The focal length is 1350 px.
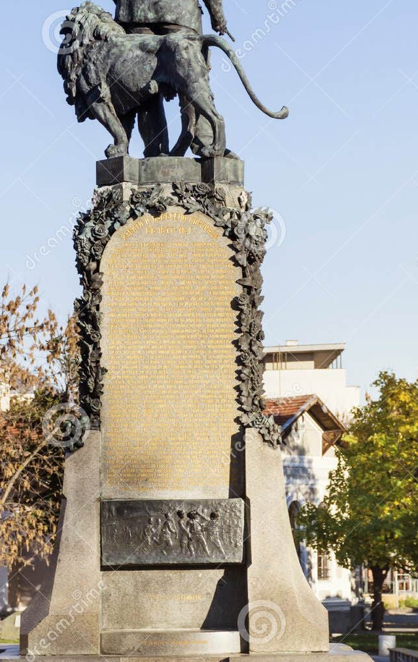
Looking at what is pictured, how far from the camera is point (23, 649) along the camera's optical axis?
45.7 feet

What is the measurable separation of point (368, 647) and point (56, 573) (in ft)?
97.7

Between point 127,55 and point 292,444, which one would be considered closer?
point 127,55

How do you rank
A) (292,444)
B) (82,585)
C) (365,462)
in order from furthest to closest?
(292,444) > (365,462) > (82,585)

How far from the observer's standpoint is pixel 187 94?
1545cm

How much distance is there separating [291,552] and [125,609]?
1.88m

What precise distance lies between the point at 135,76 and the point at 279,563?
5.81 meters

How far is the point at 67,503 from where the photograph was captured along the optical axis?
47.3 feet

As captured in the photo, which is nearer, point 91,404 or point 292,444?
point 91,404

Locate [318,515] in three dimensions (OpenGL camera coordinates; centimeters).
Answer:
(387, -649, -4766)

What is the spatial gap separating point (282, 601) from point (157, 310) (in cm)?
340

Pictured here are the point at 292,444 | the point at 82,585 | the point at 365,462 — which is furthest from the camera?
the point at 292,444

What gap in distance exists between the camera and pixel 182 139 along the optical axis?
15777mm

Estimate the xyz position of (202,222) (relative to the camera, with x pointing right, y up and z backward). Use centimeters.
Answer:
(-7, 121, -1512)

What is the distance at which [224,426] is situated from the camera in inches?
580

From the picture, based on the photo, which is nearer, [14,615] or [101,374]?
[101,374]

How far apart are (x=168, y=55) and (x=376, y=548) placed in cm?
3093

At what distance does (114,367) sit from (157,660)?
3.21m

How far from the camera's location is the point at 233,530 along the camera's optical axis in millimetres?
14412

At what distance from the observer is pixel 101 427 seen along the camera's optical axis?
578 inches

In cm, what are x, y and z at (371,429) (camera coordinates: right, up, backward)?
(573, -346, -4778)

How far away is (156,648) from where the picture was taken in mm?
13898

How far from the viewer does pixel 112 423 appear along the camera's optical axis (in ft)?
48.3
